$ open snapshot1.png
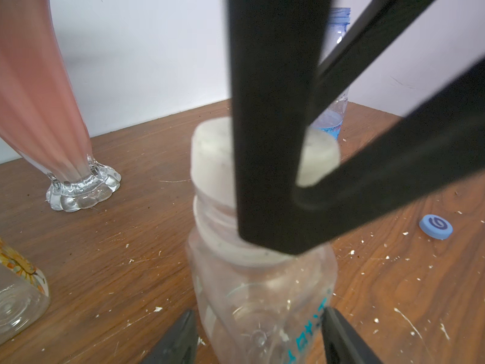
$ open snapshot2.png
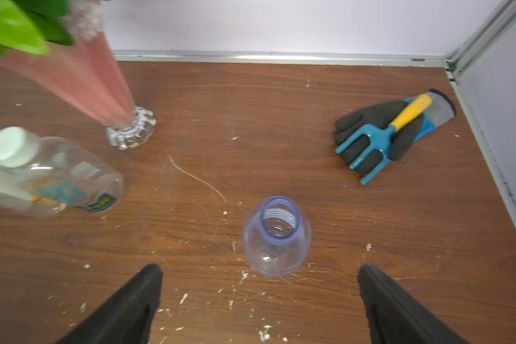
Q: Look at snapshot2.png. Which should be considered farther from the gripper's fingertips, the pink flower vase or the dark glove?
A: dark glove
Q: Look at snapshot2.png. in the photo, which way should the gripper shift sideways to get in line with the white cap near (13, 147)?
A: left
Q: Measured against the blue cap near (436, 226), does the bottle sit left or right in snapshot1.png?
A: left
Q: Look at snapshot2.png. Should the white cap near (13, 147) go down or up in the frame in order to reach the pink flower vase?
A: up
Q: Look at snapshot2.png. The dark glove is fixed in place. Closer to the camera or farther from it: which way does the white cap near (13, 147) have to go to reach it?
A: farther
